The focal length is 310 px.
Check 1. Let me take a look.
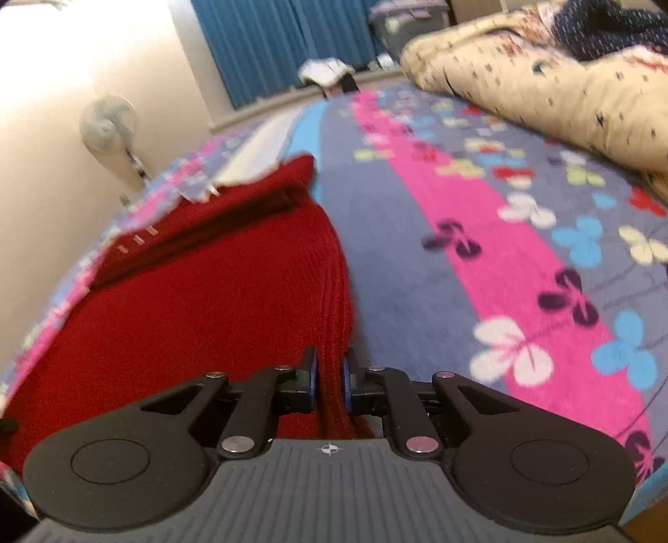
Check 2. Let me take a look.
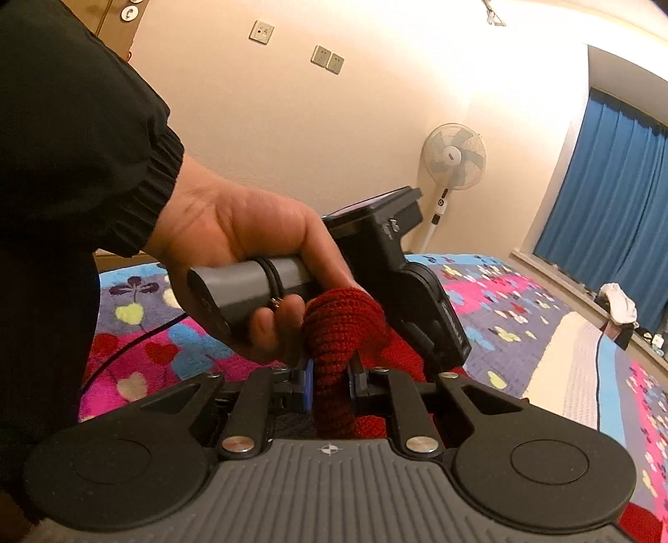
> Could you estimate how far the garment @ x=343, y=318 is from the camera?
12.8 centimetres
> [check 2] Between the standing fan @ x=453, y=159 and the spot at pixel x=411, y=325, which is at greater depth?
The standing fan @ x=453, y=159
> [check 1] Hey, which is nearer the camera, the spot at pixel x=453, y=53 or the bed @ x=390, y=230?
The bed @ x=390, y=230
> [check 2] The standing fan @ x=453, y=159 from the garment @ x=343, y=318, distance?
196.9 centimetres
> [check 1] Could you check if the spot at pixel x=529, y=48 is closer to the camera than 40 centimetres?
No
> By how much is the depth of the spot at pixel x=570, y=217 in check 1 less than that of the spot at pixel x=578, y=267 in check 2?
170.6 centimetres
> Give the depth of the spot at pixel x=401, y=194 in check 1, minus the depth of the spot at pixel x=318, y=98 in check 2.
-85.7 centimetres
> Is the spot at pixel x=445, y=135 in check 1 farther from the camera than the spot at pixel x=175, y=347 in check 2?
Yes
